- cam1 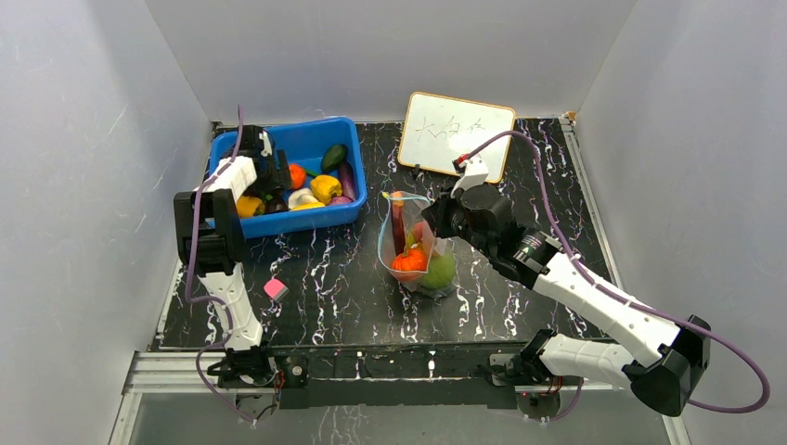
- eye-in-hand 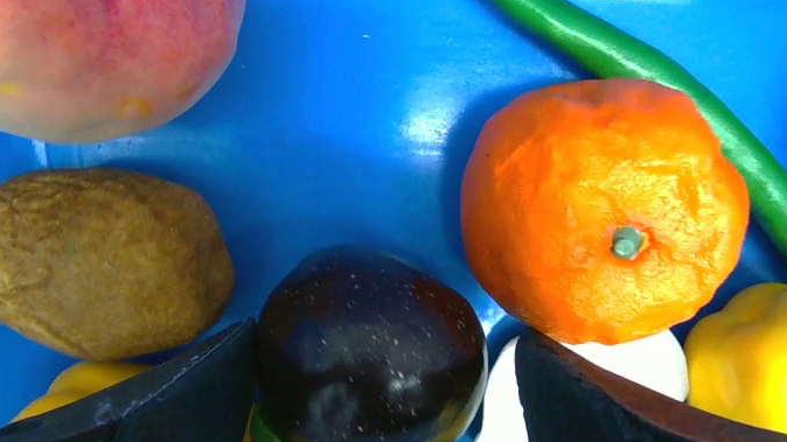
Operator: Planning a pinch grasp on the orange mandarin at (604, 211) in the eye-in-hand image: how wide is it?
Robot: approximately 2.6in
